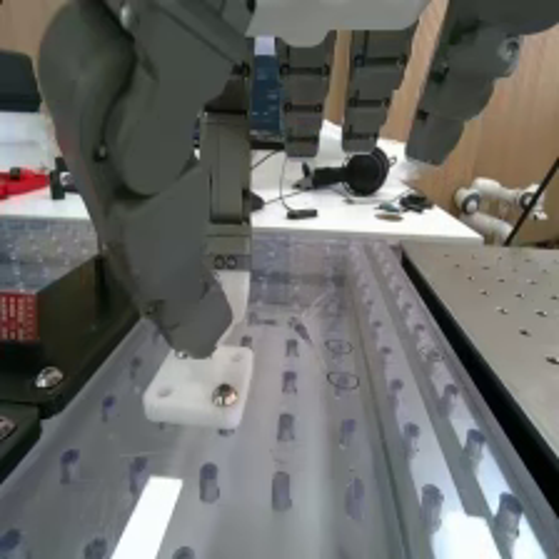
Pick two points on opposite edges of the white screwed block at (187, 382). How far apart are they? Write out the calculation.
True size ~ 4.0 cm
Edges: (152, 379), (247, 389)
Size in the image = sqrt((247 - 152)**2 + (389 - 379)**2) = 96 px
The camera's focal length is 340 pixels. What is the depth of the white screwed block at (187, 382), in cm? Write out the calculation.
Distance from the camera = focal length * true size / size in the image = 340 * 4.0 / 96 = 14.2 cm
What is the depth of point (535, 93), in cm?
232.0
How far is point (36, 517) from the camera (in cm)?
10.0
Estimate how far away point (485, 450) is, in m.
0.127
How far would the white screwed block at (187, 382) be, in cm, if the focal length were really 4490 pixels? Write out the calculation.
Distance from the camera = focal length * true size / size in the image = 4490 * 4.0 / 96 = 187.1 cm
